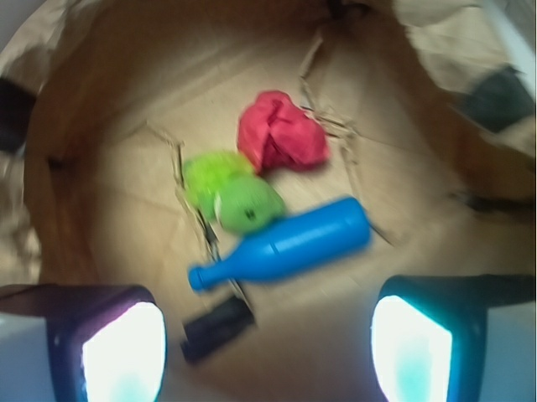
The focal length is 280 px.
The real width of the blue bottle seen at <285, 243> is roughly 31 mm.
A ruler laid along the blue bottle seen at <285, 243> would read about 110 mm.
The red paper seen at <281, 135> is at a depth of 151 mm.
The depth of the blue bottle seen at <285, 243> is 154 mm.
